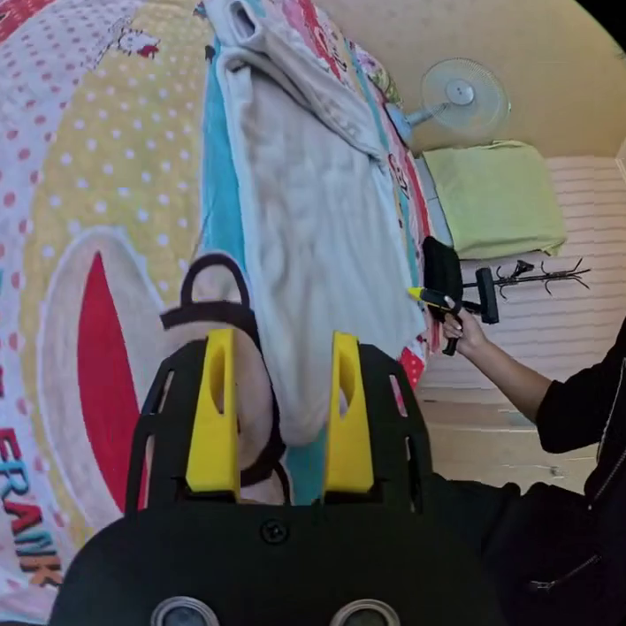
For point [216, 469] and point [188, 154], which is farther from the camera?
Answer: point [188, 154]
How far into the scene is point [168, 181], counting from the camera, in millimeters? Roughly is fine. Just the number.
Answer: 130
I'd like the distance from the camera to point [418, 187]. I need it in millimeters. Roughly is fine. Just the number.
Answer: 1038
Point [226, 158] or point [442, 414]: which one is farther away from the camera?
Answer: point [442, 414]
the depth at point [282, 232], in millimeters? Roughly is fine. Just the number.
Answer: 210
